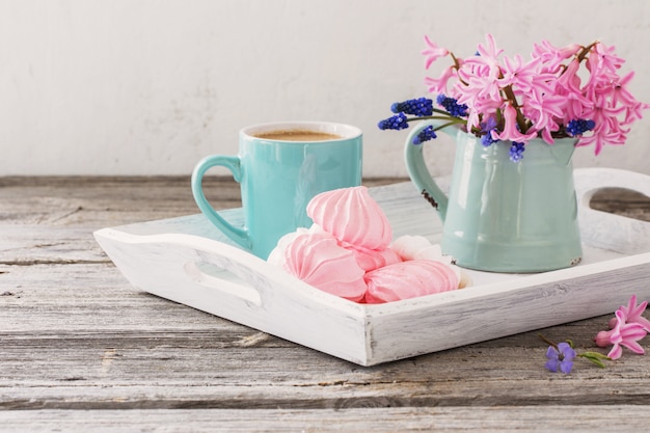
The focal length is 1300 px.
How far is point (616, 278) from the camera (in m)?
0.811
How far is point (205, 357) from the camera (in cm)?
76.9
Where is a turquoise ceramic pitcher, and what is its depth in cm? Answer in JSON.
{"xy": [503, 204], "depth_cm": 87.8}
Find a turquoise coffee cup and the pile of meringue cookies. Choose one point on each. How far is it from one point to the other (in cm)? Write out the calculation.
Turquoise coffee cup: at (281, 178), depth ≈ 88.7 cm
Pile of meringue cookies: at (363, 252), depth ≈ 80.9 cm
Gap in the image plane ≈ 7.2 cm
Depth gap = 88.7 - 80.9 = 7.8 cm
Straight-line distance = √(gap in the image plane² + depth gap²) = √(7.2² + 7.8²) = 10.6 cm
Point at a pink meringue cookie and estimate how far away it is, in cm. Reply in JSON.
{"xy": [409, 280], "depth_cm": 76.8}
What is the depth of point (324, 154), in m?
0.884
